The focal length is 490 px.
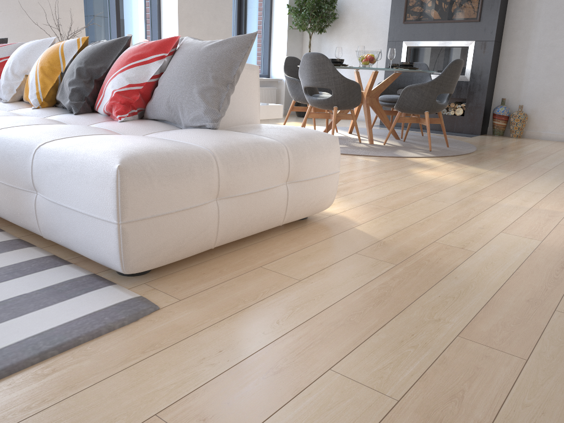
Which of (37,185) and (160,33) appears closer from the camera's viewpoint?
(37,185)

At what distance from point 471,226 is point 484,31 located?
4871 millimetres

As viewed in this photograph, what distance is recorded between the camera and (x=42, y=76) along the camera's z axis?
2.73 meters

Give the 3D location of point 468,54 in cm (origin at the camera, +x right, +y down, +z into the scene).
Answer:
(247, -208, 646)

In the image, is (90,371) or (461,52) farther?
(461,52)

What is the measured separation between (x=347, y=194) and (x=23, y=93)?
82.0 inches

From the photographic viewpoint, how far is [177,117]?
221 cm

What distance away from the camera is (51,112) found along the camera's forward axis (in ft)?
8.59

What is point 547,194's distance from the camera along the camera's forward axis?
3188 millimetres

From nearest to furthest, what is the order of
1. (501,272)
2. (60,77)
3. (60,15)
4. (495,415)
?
(495,415), (501,272), (60,77), (60,15)

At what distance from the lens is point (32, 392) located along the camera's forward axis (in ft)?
3.42

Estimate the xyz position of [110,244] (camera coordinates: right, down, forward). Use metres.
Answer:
(-0.52, 0.10, 1.48)

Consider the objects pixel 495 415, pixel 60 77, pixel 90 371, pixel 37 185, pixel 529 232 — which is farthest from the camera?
pixel 60 77

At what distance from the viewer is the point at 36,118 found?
2.23 meters

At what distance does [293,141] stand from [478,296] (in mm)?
961

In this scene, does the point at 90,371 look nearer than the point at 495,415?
No

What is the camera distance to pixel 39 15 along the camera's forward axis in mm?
4928

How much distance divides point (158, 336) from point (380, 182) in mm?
2317

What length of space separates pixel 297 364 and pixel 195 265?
27.4 inches

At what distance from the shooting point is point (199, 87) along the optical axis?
210 cm

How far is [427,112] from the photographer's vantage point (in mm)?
4824

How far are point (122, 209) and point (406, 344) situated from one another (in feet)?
2.91

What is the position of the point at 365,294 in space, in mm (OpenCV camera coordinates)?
(273, 271, 1588)
